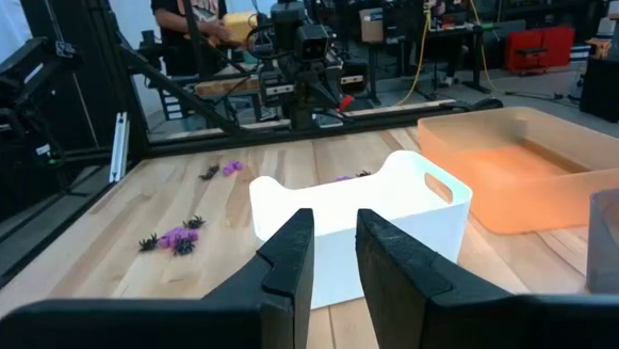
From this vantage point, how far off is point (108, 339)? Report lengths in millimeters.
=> approx. 34 mm
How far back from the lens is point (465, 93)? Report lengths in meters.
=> approx. 3.601 m
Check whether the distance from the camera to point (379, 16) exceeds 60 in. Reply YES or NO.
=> YES
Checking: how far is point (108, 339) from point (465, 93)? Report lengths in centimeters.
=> approx. 401.9 cm
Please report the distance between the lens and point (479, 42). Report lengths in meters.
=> approx. 3.548 m
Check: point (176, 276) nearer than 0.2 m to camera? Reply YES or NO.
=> NO
